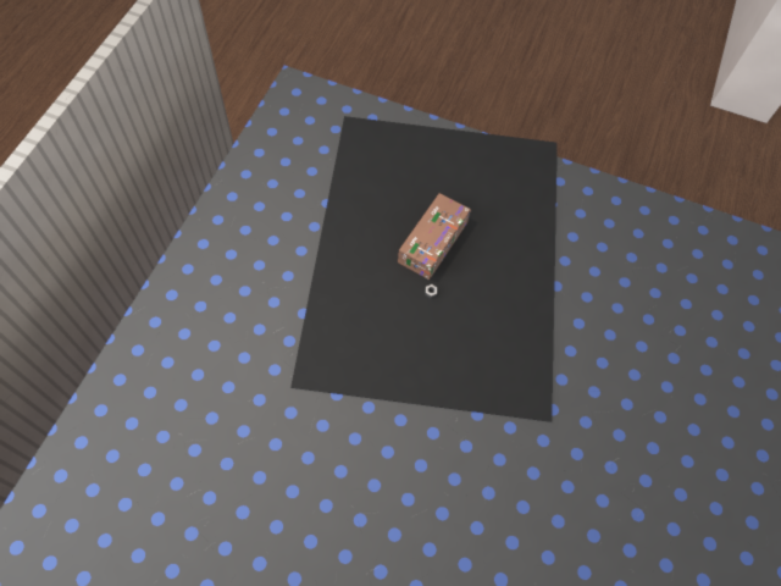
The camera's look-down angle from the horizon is 63°.
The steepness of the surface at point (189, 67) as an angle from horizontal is 90°.
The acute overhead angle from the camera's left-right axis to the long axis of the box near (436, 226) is 59°.
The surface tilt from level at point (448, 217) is 0°.
